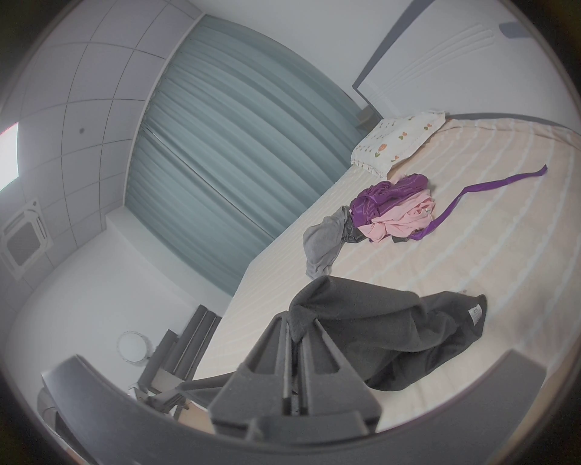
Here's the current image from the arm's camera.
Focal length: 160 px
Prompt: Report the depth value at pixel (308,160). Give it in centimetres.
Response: 150.2 centimetres

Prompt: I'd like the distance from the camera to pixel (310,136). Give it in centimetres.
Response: 138.5 centimetres

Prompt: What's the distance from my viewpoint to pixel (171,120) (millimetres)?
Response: 1367 millimetres

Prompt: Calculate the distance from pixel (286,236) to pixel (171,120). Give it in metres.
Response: 2.013 metres

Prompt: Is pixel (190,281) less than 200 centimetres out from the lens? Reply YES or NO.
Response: NO

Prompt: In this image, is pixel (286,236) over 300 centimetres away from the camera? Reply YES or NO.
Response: NO

